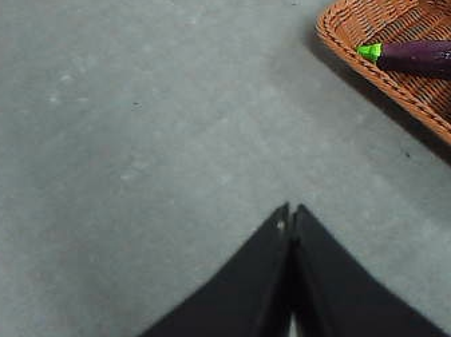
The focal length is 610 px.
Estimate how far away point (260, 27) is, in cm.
72.9
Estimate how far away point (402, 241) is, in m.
0.560
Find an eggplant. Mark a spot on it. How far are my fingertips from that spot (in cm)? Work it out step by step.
Where the fingertips would meet: at (290, 225), depth ≈ 13.3 cm
Eggplant: at (446, 60), depth ≈ 63.1 cm
Ahead = object depth − fingertip depth = 63.1 − 13.3 = 49.8 cm
Right of the fingertips ≈ 16.1 cm
Down from the fingertips ≈ -7.0 cm
Straight-line distance = √(ahead² + right² + down²) = √(49.8² + 16.1² + (-7.0)²) = 52.8 cm
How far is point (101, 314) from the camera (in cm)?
53.0
